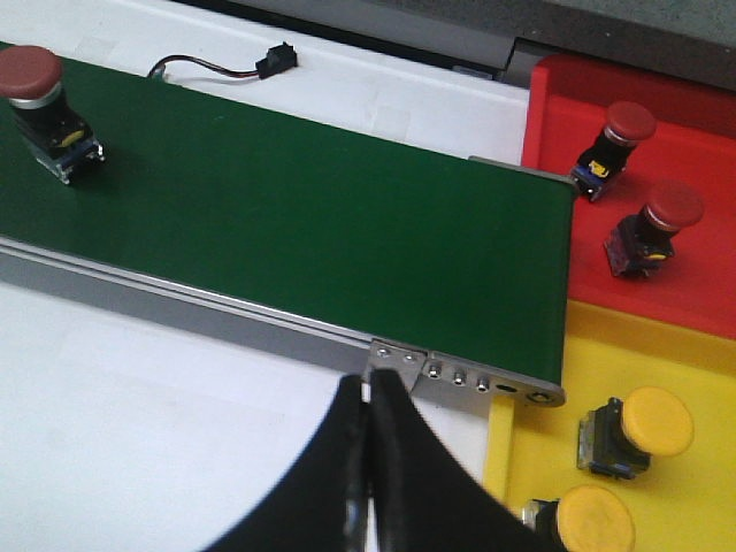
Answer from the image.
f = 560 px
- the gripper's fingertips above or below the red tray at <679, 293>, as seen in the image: Below
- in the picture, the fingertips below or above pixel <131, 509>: Above
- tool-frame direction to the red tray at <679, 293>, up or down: Down
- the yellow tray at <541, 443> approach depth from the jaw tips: 207 millimeters
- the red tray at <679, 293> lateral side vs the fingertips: Right
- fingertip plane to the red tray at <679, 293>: 301 millimeters
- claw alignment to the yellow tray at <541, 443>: 110 millimeters right and 168 millimeters down
